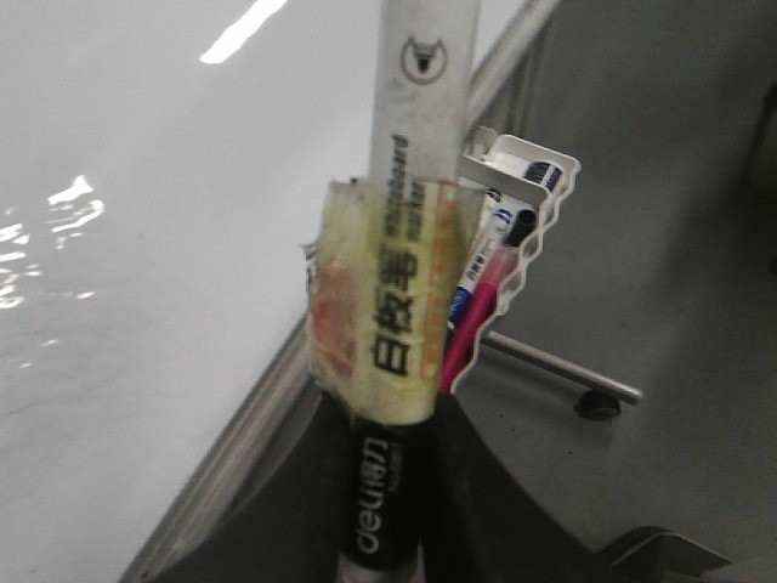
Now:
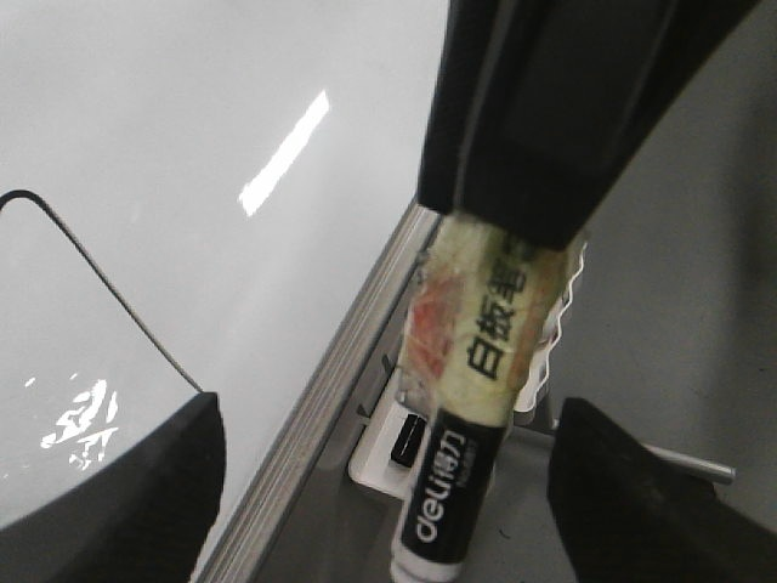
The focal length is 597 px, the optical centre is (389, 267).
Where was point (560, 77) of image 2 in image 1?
moved
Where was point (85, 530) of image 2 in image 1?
on the gripper
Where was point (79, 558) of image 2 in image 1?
on the gripper
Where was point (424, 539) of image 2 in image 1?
moved
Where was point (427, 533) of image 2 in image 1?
moved
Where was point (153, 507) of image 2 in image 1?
on the gripper
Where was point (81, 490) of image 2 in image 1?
on the gripper
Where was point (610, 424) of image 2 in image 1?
on the gripper
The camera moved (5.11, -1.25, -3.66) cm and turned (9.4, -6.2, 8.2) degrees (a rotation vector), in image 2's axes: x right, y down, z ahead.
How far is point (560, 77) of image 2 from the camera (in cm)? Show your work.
Same point in image 1: it moved, so can't triangulate
Depth ≈ 8.8 cm
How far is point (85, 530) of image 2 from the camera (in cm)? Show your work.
Same point in image 1: it moves with the camera, so can't triangulate
Depth ≈ 6.8 cm
